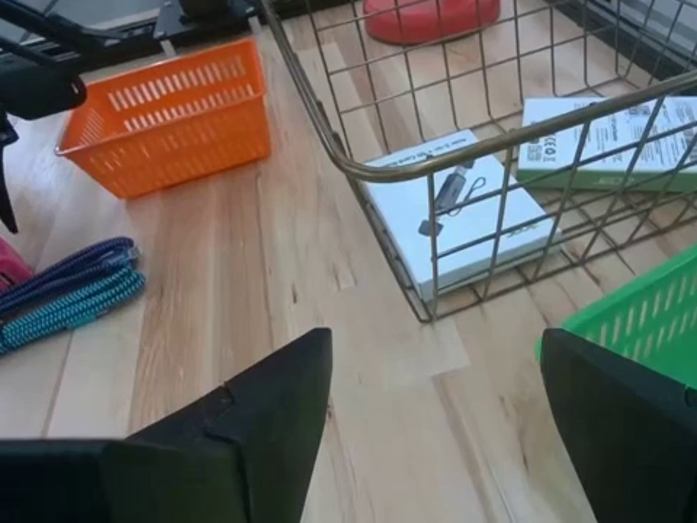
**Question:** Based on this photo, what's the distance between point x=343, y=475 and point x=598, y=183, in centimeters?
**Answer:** The estimated distance from point x=598, y=183 to point x=343, y=475 is 22.4 centimeters.

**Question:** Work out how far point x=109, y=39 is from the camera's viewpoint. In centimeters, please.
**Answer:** From the viewpoint of this photo, point x=109, y=39 is 59.7 centimeters away.

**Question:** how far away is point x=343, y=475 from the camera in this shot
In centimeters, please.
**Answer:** Point x=343, y=475 has a depth from the camera of 20.5 centimeters.

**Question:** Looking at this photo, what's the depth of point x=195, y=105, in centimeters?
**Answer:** Measured from the camera, point x=195, y=105 is 44.2 centimeters away.

